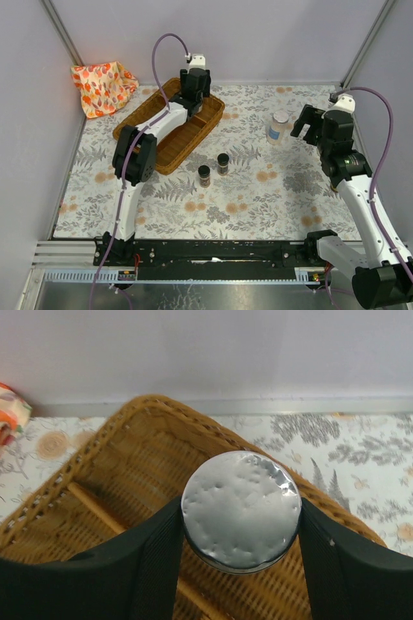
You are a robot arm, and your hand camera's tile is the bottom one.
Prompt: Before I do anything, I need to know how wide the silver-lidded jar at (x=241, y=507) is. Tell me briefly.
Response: To fit around the silver-lidded jar at (x=241, y=507), the fingers should spread 5.4 centimeters.

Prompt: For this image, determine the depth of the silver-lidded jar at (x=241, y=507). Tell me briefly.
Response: From the viewpoint of this photo, the silver-lidded jar at (x=241, y=507) is 12.5 centimeters away.

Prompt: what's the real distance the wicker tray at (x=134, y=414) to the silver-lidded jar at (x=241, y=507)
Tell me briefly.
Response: From the wicker tray at (x=134, y=414) to the silver-lidded jar at (x=241, y=507) it is 20.3 centimeters.

